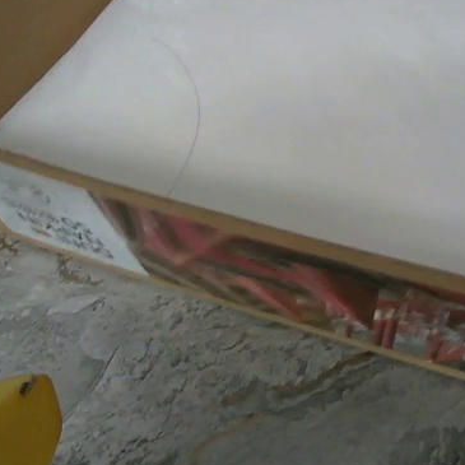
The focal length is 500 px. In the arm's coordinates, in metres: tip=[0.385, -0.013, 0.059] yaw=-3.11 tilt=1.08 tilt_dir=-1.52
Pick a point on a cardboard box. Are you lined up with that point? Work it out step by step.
Cardboard box: at (310, 282)
Where the gripper would land, going straight down: (308, 442)
Offset right in the picture ~ 0.002 m
Offset up in the picture ~ 0.024 m
Picture right, in the arm's axes = (cos(yaw), sin(yaw)) = (cos(-3.11), sin(-3.11)) = (-1.000, -0.032)
Picture up, in the arm's axes = (-sin(yaw), cos(yaw)) = (0.032, -1.000)
Move = offset right * picture right + offset up * picture up = 0.002 * (-1.000, -0.032) + 0.024 * (0.032, -1.000) = (-0.001, -0.024) m
New position = tip + move = (0.385, -0.013) + (-0.001, -0.024) = (0.384, -0.037) m
Distance to move = sqrt((-0.001)**2 + (-0.024)**2) = 0.024 m
Lined up (within 0.02 m)? 0.024 >= 0.02, so no
